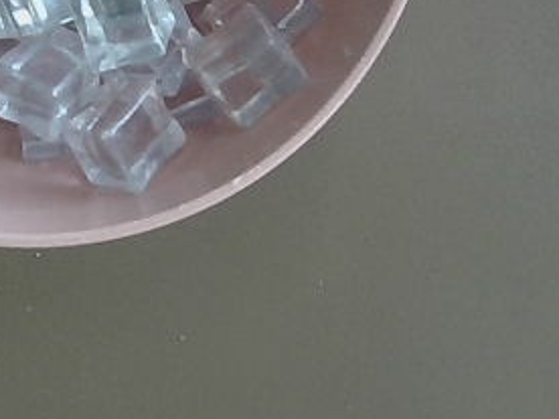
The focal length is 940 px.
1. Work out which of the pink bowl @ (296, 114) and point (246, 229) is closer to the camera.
pink bowl @ (296, 114)
